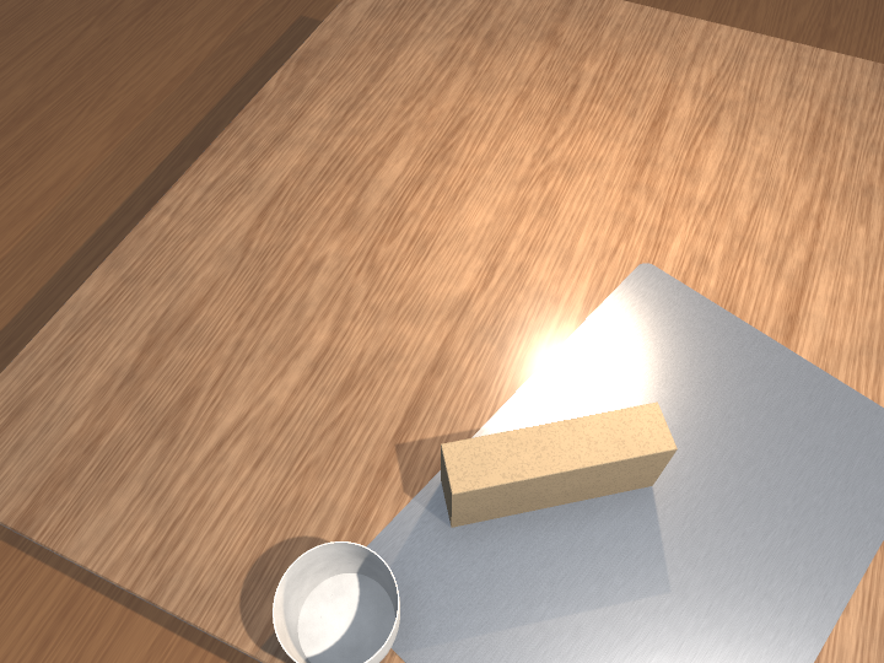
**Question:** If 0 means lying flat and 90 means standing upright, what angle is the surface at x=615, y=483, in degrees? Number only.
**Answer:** 90

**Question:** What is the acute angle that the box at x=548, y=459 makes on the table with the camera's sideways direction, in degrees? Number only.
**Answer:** 12

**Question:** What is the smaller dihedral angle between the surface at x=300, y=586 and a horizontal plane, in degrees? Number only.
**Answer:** 83

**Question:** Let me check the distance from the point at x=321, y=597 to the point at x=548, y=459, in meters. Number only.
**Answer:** 0.295

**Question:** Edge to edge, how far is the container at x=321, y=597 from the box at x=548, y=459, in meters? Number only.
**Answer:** 0.093

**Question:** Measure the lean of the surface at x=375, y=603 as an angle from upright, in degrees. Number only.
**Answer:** 90

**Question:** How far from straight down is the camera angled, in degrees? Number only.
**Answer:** 33

